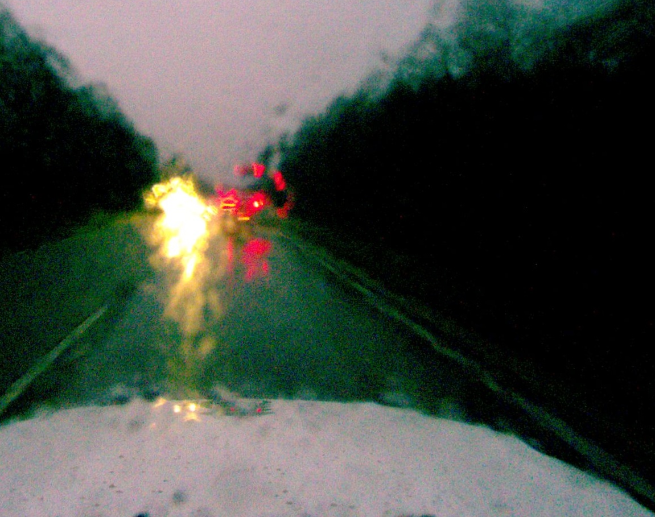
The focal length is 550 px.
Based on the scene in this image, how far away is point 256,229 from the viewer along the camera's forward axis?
22.7 metres

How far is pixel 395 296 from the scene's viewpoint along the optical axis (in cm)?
884

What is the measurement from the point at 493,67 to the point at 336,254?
513 inches

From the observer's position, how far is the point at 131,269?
10.9 meters

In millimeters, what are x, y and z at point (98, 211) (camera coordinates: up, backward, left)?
(3119, -36571, 15941)

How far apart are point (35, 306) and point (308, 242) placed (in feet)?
36.1

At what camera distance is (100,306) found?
23.4 ft

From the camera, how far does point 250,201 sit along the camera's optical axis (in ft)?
74.6

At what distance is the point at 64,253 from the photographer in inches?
531

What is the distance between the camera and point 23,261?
38.2 feet

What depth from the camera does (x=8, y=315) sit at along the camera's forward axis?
21.4 ft

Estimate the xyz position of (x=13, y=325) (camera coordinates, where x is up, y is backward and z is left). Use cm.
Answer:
(-82, -610, 368)

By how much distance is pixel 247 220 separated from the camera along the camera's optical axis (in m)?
22.6

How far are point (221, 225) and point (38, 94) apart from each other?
16.0m

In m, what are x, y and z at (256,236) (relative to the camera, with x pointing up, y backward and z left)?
(0.86, -22.75, 2.88)
